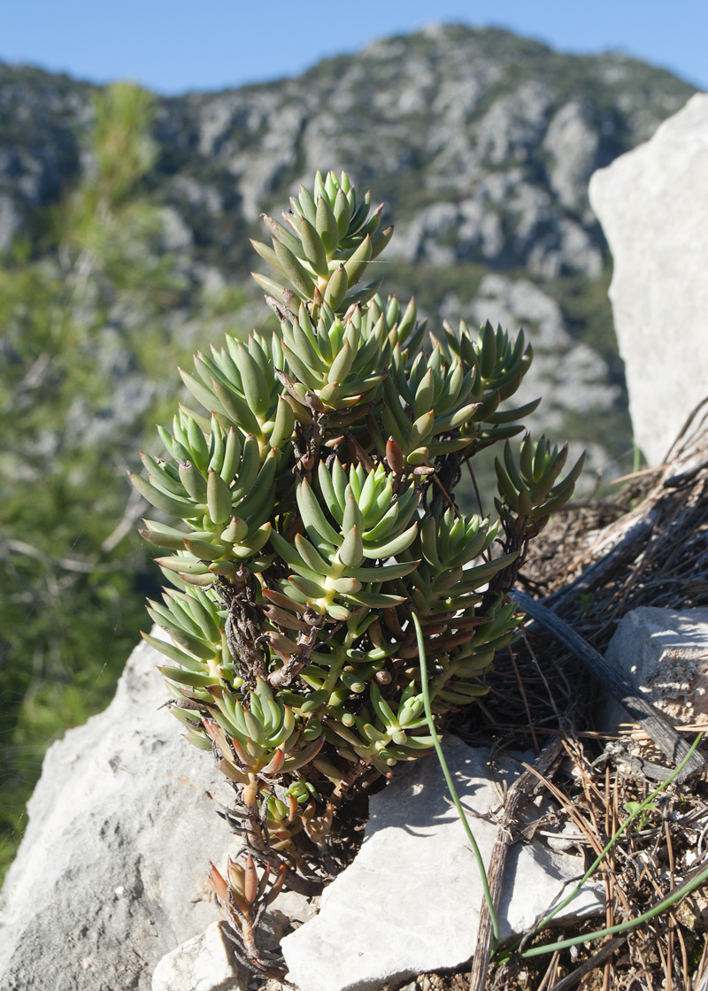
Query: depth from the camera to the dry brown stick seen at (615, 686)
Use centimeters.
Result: The depth is 22 cm.
